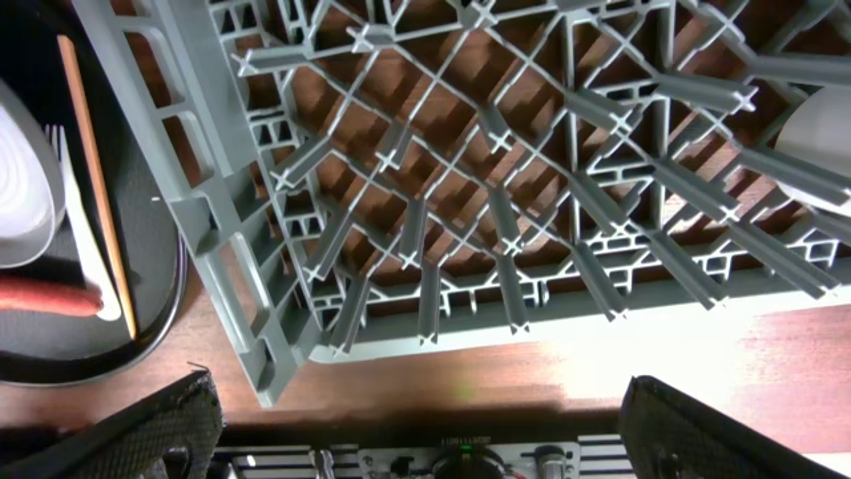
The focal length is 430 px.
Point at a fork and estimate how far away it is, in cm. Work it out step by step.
Position in the image: (96, 274)
Endpoints: (48, 125), (111, 320)
Apparent size = sqrt((111 - 48)^2 + (320 - 125)^2) = 205 px
Physical size ≈ 16.2 cm
Distance = focal length * physical size / apparent size = 430 * 16.2 / 205 = 34.0 cm
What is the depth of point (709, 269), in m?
0.308
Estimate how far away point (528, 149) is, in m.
0.269
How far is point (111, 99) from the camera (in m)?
0.289
